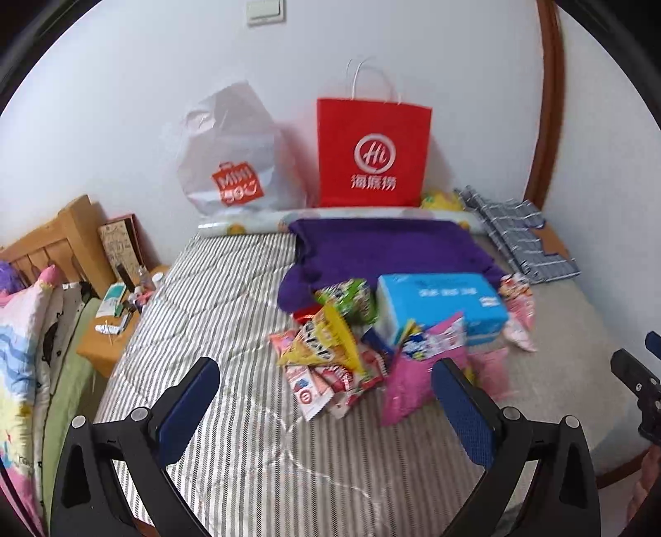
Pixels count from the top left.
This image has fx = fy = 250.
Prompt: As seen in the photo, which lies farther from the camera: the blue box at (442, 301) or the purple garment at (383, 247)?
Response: I think the purple garment.

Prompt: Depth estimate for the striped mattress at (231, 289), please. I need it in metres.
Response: About 0.373 m.

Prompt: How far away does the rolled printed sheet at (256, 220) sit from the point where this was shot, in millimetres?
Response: Close to 480 mm.

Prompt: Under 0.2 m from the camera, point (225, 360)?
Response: no

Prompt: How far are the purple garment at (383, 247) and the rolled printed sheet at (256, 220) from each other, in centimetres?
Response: Somewhere around 25.2 cm.

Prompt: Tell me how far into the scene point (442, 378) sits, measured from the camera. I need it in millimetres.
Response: Depth: 97 mm.

